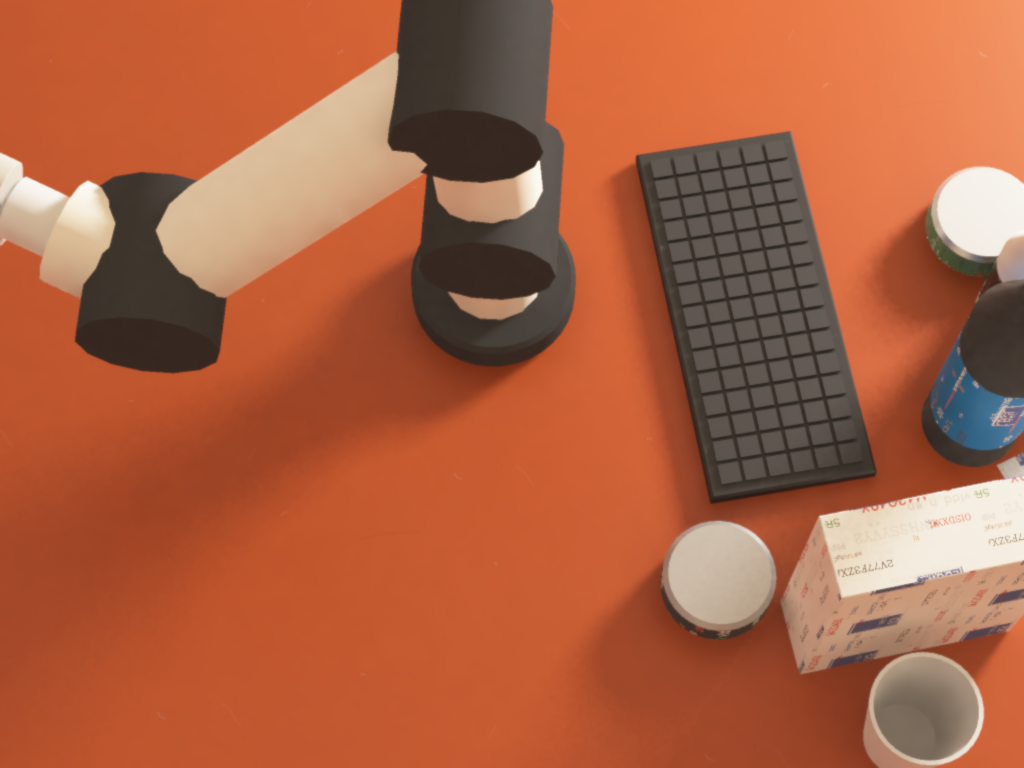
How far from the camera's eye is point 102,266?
1.410 metres

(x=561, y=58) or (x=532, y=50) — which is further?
(x=561, y=58)

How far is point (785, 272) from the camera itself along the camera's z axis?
5.486ft

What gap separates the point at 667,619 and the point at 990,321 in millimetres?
336

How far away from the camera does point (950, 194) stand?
1.677 m

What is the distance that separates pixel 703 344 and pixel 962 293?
218 mm

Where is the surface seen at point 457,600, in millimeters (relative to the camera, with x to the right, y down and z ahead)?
(-41, 164, 1591)

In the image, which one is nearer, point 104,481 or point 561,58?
point 104,481

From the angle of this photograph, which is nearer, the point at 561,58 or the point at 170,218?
the point at 170,218

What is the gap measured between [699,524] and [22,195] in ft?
1.806

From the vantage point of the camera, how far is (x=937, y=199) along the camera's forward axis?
1677 mm

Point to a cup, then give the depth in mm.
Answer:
(922, 712), 1556 mm

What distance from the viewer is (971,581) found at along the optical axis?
1405mm

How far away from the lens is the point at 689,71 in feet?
5.767

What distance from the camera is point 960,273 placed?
5.547ft

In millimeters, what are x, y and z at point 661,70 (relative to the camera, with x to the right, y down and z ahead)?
(125, -263, 1758)

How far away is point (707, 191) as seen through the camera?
1699 millimetres

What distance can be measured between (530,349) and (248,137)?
1.006 feet
